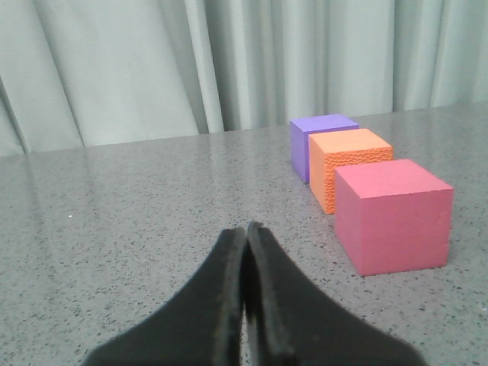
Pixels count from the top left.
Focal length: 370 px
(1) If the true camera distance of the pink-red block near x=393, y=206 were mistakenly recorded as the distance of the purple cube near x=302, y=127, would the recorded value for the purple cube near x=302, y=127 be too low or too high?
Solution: Too low
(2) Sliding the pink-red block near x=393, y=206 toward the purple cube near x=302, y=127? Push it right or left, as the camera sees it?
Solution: Left
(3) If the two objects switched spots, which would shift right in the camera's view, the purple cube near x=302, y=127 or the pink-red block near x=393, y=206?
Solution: The purple cube
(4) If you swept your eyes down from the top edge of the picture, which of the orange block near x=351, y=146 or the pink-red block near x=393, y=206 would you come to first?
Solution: The orange block
